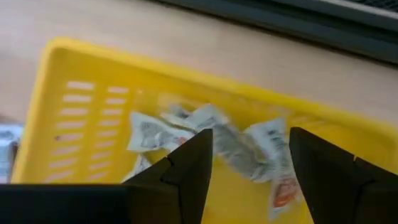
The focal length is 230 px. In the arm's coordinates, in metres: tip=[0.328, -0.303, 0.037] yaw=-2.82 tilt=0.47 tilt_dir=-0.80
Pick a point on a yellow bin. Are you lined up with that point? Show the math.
Yellow bin: pixel (72, 50)
Where the gripper would land: (255, 132)
Offset right in the picture ≈ -0.076 m
Offset up in the picture ≈ 0.039 m
Picture right, in the arm's axes = (cos(yaw), sin(yaw)) = (cos(-2.82), sin(-2.82)) = (-0.949, -0.316)
Picture up, in the arm's axes = (-sin(yaw), cos(yaw)) = (0.316, -0.949)
Move = offset right * picture right + offset up * picture up = -0.076 * (-0.949, -0.316) + 0.039 * (0.316, -0.949) = (0.084, -0.013) m
Goal = tip + move = (0.328, -0.303) + (0.084, -0.013) = (0.412, -0.316) m
Length of the move = sqrt(0.084^2 + (-0.013)^2) = 0.085 m
Lined up (within 0.02 m)? 0.085 >= 0.02, so no
